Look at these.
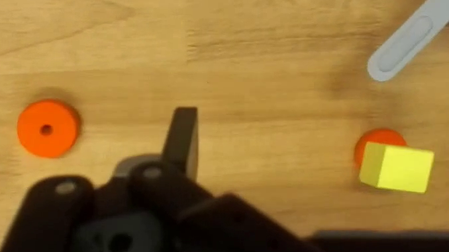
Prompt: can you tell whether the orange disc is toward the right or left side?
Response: Left

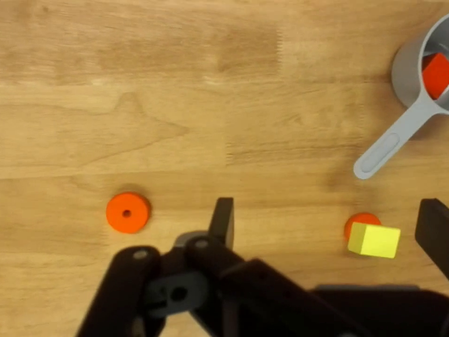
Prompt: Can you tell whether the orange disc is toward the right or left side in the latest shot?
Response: Left

